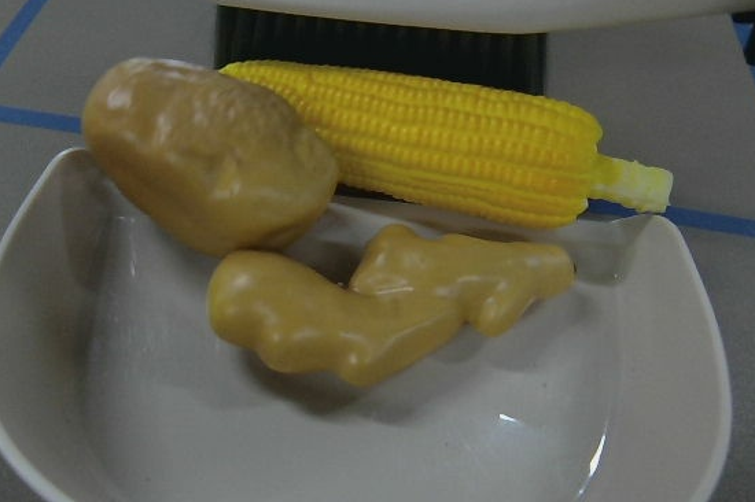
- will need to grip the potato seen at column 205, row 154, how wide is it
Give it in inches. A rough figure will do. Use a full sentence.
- The real-world width of the potato seen at column 205, row 154 is close to 2 in.
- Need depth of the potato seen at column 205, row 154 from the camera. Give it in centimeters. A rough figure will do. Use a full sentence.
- In this image, the depth of the potato seen at column 205, row 154 is roughly 20 cm.
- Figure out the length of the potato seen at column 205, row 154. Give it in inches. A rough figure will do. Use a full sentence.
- A ruler laid along the potato seen at column 205, row 154 would read about 3 in.
